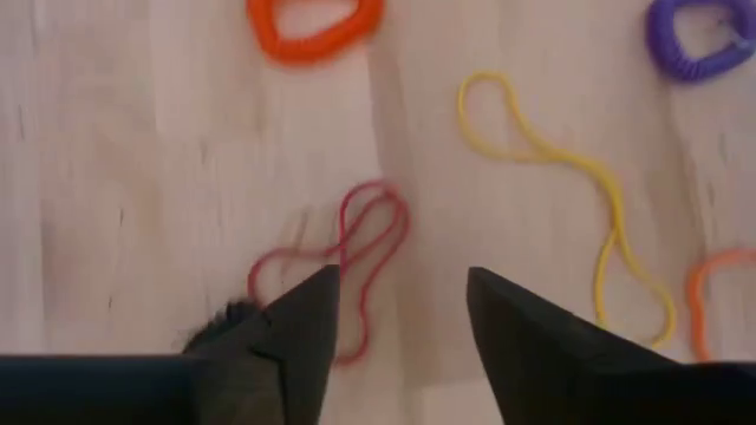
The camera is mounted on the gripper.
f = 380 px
Could you tell me the side and height adjustment to line the gripper up with the orange coil at (313, 27)? Roughly is fine.
4 centimetres to the left, 7 centimetres up
Relative to my fingertips, how far to the side is the purple coil at (697, 37)? Roughly is fine.
14 centimetres to the right
Question for the scene: gripper goes 6 centimetres ahead in its facing direction — is the orange coil at (313, 27) still beyond it? Answer yes or no.
yes
Would the purple coil at (697, 37) remain out ahead of the end effector after it moves 24 centimetres forward? Answer yes or no.
no
Based on the hand-eye camera, up or down to aim at the purple coil at (697, 37)?
up
